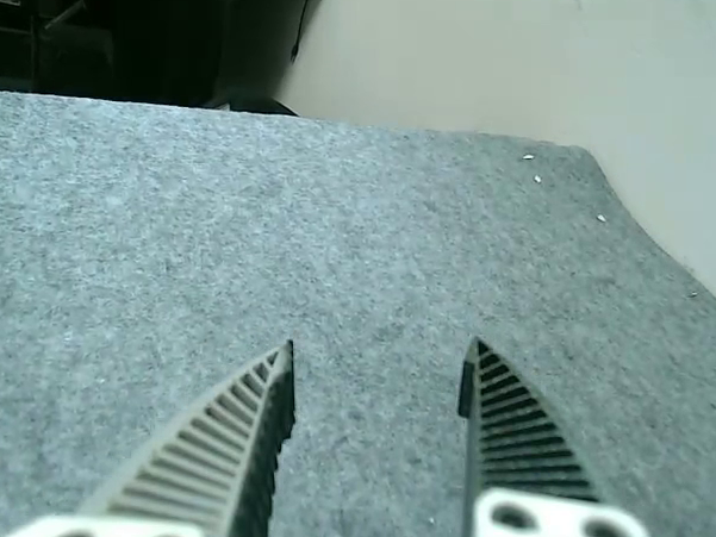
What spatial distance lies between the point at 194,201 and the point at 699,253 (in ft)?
1.212

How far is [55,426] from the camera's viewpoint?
0.605ft

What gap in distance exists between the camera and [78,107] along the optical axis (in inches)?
12.00

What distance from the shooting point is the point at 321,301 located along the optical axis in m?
0.261

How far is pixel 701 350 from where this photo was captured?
12.77 inches

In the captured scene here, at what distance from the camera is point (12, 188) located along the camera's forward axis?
251 mm

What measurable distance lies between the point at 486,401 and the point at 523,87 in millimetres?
474

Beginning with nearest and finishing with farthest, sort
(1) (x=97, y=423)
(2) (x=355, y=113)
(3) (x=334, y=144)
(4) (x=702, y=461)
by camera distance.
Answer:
1. (1) (x=97, y=423)
2. (4) (x=702, y=461)
3. (3) (x=334, y=144)
4. (2) (x=355, y=113)

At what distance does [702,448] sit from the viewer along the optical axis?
0.270 metres

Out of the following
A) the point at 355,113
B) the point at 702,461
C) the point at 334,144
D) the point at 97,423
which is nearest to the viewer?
the point at 97,423

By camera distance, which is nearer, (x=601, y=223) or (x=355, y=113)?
(x=601, y=223)

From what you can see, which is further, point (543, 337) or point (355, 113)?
point (355, 113)

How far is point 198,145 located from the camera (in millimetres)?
316

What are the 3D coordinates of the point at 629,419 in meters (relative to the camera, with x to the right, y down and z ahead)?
(0.135, 0.075, 0.268)

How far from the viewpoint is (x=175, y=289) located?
0.241 metres

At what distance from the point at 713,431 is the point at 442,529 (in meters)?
0.173

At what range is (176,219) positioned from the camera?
0.270 meters

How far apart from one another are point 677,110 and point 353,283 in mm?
313

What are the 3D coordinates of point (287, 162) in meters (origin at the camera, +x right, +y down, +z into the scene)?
(-0.043, -0.065, 0.332)

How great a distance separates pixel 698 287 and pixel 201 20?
2.314 feet

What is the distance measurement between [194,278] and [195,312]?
0.066 ft

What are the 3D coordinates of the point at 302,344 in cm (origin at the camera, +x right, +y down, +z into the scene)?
(-2.5, 3.4, 24.0)
